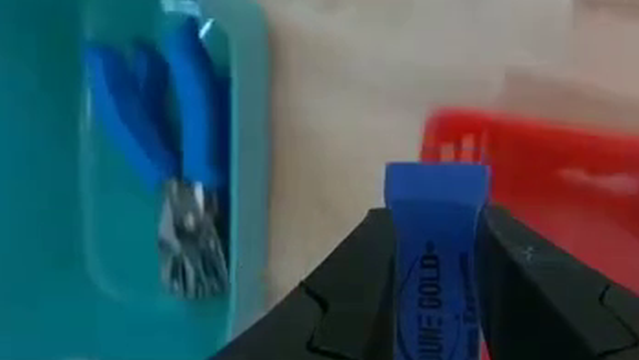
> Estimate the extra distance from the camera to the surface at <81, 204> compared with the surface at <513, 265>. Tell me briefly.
It's 0.274 m farther away.
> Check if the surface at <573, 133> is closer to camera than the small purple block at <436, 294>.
Nope.
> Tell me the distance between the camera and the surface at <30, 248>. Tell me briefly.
0.330 m from the camera.
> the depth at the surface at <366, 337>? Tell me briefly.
I'd say 0.065 m.
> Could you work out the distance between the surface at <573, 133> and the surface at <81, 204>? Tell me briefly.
About 0.272 m.
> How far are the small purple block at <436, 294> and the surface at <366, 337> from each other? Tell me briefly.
It's about 0.042 m.
